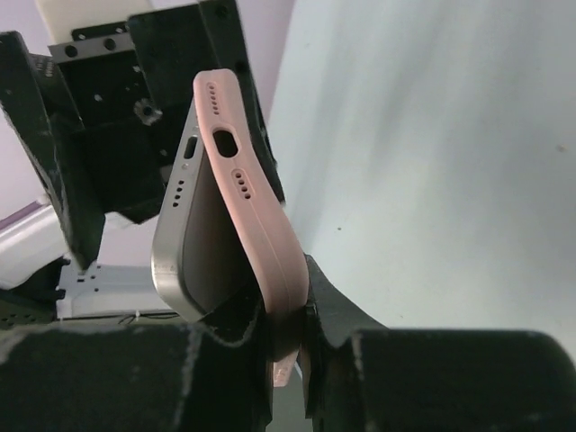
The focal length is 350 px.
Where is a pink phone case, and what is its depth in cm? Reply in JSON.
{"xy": [273, 247], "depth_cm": 8.3}
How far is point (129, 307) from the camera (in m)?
0.472
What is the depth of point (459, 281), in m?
0.315
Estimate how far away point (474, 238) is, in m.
0.304
